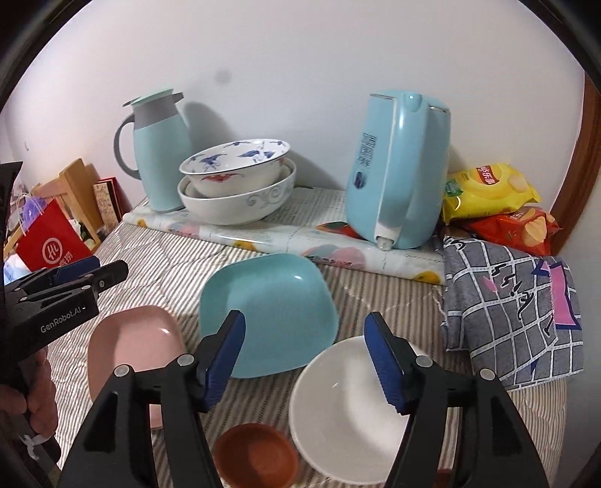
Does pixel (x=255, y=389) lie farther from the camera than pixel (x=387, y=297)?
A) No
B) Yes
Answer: A
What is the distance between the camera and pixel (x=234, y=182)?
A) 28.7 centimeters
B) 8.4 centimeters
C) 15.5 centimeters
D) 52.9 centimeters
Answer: A
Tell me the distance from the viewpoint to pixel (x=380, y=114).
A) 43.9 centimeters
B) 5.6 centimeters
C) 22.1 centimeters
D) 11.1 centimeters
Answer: C
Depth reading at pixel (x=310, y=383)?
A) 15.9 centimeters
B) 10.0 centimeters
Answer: A
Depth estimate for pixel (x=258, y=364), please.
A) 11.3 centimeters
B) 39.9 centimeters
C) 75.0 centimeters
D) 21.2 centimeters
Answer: D
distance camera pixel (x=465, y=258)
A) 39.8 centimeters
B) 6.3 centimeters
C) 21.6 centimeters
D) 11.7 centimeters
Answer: C
